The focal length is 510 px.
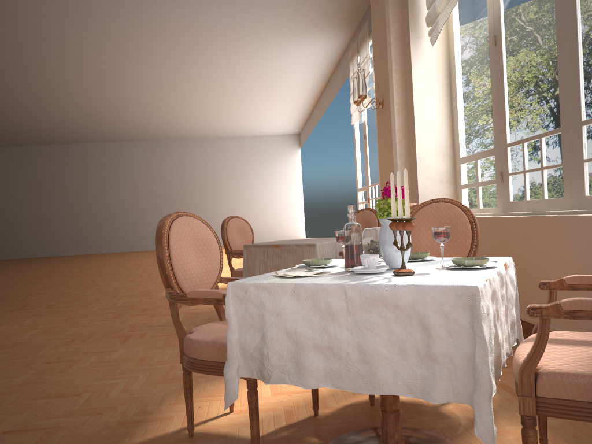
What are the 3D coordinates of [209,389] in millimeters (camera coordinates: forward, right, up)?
(2684, -452, -846)

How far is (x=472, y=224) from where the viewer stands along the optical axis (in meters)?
2.50

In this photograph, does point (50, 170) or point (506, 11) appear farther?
point (50, 170)

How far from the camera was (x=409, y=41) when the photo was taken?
4598mm

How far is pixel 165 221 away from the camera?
2.14 meters

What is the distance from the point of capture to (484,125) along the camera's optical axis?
4010 millimetres

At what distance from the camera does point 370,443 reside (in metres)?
1.82

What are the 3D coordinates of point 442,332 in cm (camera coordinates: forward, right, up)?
(132, 38, -27)

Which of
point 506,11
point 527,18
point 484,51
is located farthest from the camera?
point 484,51

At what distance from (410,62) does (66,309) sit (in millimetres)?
4465

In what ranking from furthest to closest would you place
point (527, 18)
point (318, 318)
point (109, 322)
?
point (109, 322), point (527, 18), point (318, 318)

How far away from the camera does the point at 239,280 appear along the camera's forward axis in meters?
1.68

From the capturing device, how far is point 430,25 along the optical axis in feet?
14.7

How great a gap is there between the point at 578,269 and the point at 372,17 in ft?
11.6

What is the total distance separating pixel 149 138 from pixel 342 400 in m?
17.2

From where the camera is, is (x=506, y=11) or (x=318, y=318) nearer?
(x=318, y=318)

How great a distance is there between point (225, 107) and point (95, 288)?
303 inches

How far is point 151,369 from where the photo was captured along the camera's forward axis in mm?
3137

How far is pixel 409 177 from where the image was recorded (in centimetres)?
477

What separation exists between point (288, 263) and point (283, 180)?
15286mm

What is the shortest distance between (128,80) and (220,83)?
1986 mm

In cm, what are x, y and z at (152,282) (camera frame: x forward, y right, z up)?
(792, -222, -85)
